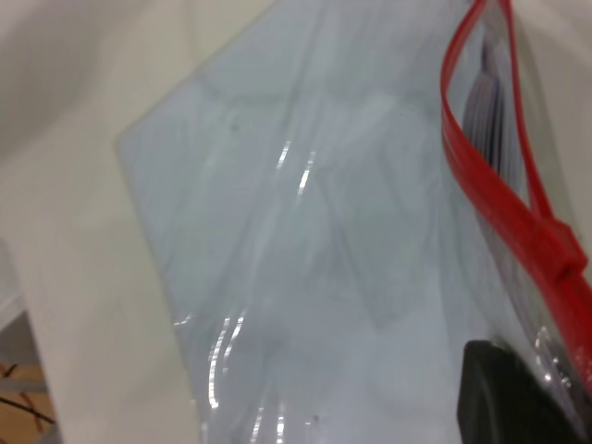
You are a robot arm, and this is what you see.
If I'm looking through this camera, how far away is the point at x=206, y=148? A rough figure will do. Roughly 331 mm.
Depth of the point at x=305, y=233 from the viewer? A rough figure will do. Roughly 287 mm.
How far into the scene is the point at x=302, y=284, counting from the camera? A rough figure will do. Roughly 280 mm.
